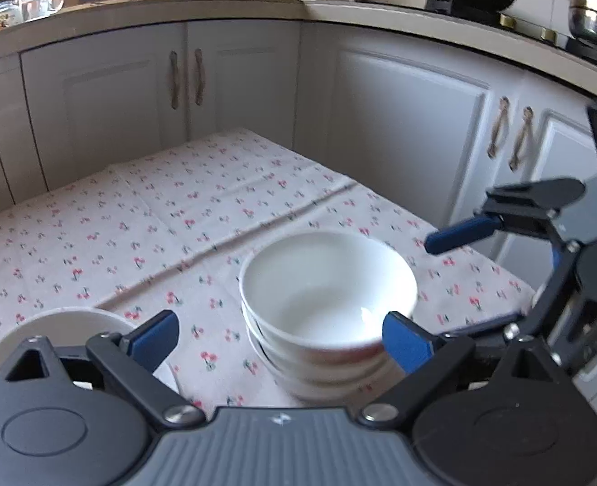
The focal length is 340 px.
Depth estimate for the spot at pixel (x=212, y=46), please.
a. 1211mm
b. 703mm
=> b. 703mm
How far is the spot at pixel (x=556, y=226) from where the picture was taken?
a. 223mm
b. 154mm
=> b. 154mm
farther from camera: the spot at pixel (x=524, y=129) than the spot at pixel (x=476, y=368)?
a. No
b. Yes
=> b. Yes
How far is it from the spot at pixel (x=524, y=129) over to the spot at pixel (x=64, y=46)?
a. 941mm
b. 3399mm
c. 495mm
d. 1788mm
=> a. 941mm
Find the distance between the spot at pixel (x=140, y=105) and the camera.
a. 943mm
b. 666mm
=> b. 666mm
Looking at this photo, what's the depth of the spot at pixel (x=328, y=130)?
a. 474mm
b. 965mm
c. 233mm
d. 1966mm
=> b. 965mm
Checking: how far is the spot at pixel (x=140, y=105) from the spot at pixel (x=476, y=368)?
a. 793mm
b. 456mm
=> a. 793mm
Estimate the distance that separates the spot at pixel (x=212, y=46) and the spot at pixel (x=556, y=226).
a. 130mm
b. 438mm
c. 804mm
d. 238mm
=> c. 804mm
